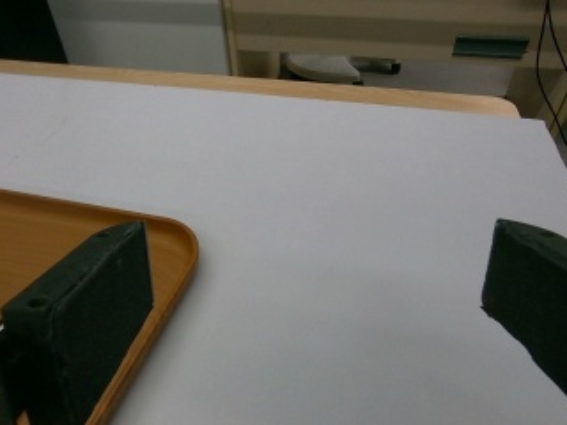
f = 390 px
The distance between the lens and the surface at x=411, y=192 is 27.1 cm.
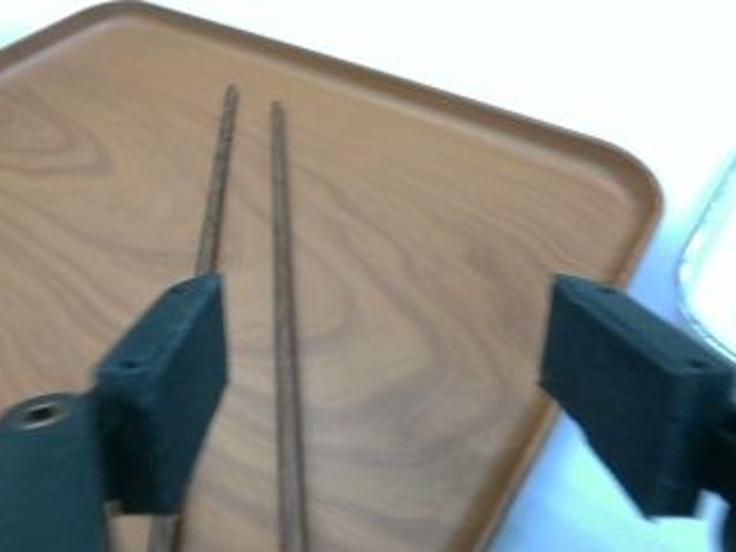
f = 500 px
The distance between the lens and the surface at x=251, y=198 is 21.7 cm.
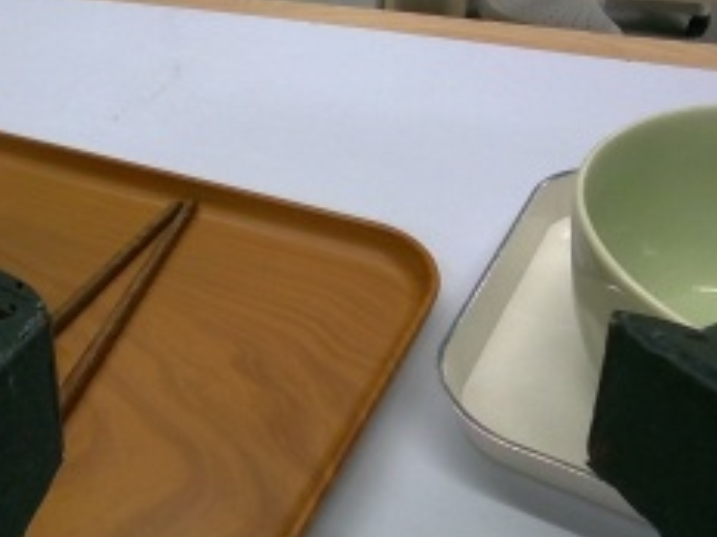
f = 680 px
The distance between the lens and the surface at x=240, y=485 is 18.3 cm.
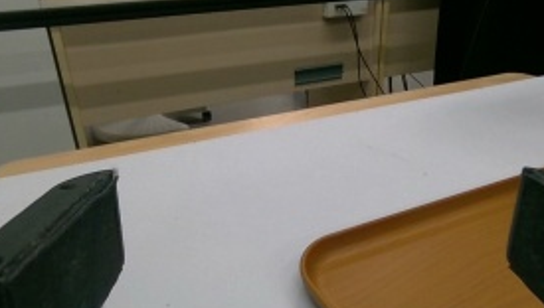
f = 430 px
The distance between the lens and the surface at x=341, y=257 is 26.1 cm.
